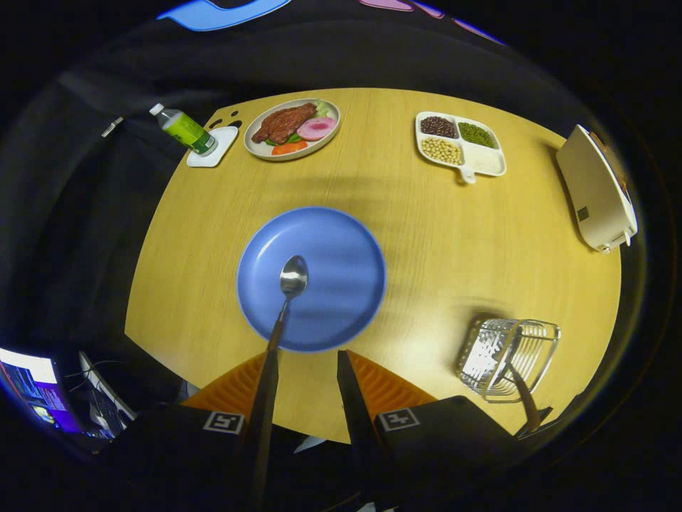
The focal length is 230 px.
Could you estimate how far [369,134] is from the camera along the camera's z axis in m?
0.39

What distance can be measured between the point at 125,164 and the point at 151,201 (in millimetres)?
220

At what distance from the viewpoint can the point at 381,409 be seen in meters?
0.07

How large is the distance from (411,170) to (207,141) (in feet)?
1.50

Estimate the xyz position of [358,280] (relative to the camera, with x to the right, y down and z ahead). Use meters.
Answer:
(0.023, 0.036, 0.298)

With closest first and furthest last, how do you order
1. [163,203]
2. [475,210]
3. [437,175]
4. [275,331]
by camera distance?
[275,331] → [475,210] → [437,175] → [163,203]

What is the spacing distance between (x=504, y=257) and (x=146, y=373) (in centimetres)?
130.3

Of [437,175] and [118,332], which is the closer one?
[437,175]

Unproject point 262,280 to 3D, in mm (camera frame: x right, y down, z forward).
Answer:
(-112, 40, 319)

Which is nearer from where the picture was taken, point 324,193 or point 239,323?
point 239,323

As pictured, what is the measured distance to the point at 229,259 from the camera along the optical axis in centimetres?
35.5

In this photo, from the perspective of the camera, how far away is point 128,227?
58.9 centimetres

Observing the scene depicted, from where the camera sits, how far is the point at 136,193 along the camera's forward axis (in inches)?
23.03

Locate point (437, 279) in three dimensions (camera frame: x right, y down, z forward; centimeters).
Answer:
(12.5, 3.4, 28.3)

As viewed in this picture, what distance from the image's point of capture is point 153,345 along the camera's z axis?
13.20 inches

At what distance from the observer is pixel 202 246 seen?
0.38 metres

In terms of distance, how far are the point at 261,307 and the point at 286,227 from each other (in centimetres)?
13.8

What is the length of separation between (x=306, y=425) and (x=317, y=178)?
0.45 m

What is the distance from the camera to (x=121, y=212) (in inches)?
21.42

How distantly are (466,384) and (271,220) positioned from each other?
36.7cm

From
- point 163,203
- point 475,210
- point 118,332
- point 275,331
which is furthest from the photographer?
point 118,332

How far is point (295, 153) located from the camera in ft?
1.21

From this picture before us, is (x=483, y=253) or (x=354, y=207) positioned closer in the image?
(x=483, y=253)
